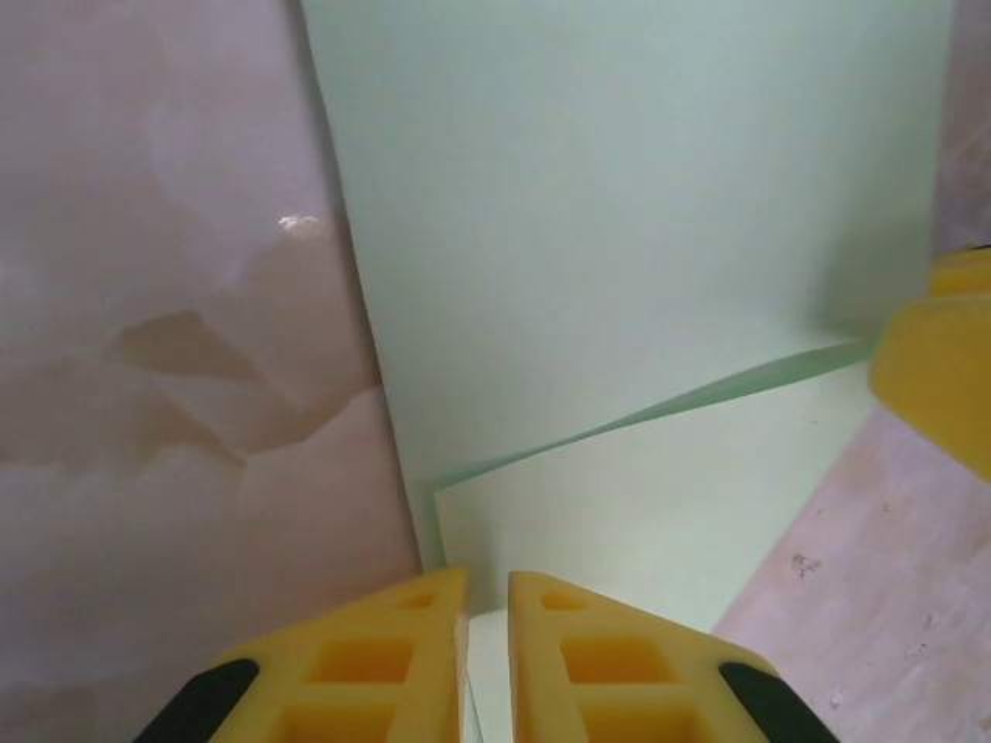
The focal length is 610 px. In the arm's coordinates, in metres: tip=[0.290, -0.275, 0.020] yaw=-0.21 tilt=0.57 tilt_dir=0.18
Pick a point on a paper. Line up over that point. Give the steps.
Paper: pixel (621, 205)
Spot straight below the gripper: (470, 579)
Offset right in the picture ≈ 0.026 m
Offset up in the picture ≈ 0.059 m
Picture right, in the arm's axes = (cos(yaw), sin(yaw)) = (cos(-0.21), sin(-0.21)) = (0.978, -0.208)
Picture up, in the arm's axes = (-sin(yaw), cos(yaw)) = (0.208, 0.978)
Move = offset right × picture right + offset up × picture up = 0.026 × (0.978, -0.208) + 0.059 × (0.208, 0.978) = (0.038, 0.052) m
Target = tip + move = (0.290, -0.275) + (0.038, 0.052) = (0.328, -0.223) m
Distance to move = √(0.038² + 0.052²) = 0.064 m
Lined up already (within 0.02 m)? 0.064 ≥ 0.02, so no
